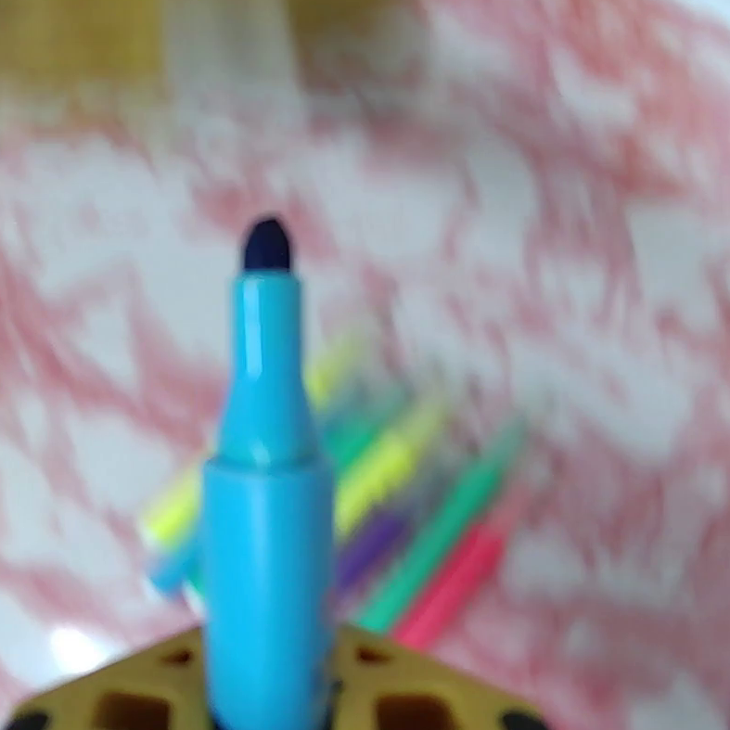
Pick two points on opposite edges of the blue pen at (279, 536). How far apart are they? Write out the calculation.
Real size ≈ 1.3 cm
Edge pixels: (202, 537), (333, 536)
Apparent size = √((333 - 202)² + (537 - 536)²) = 131 px
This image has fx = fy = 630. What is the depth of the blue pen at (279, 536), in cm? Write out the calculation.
Depth = focal length · real size / apparent size = 630 · 1.3 / 131 = 6.3 cm
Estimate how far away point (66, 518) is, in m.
0.261
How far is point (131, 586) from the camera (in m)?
0.242
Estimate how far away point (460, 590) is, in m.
0.201
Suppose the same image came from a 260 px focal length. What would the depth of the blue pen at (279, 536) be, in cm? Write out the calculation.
Depth = focal length · real size / apparent size = 260 · 1.3 / 131 = 2.6 cm
